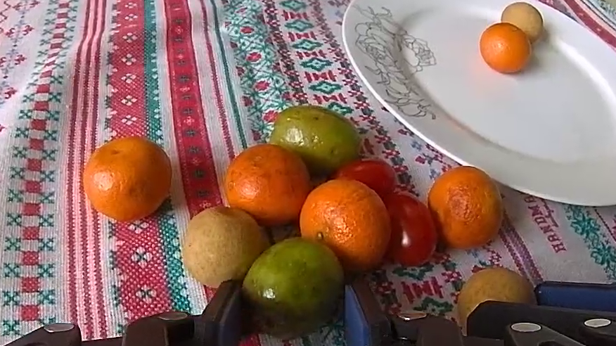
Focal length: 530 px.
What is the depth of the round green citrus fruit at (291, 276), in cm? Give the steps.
True span ~ 3.0 cm
Edges: (284, 239), (303, 334)
Span in pixels = sqrt((303 - 284)**2 + (334 - 239)**2) = 97 px
Depth = focal length * true span / span in pixels = 530 * 3.0 / 97 = 16.4 cm
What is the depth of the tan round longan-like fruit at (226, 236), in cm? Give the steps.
True span ~ 2.8 cm
Edges: (193, 277), (246, 213)
Span in pixels = sqrt((246 - 193)**2 + (277 - 213)**2) = 83 px
Depth = focal length * true span / span in pixels = 530 * 2.8 / 83 = 17.9 cm
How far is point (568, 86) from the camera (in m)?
0.289
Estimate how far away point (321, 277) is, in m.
0.155
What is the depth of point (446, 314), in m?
0.177
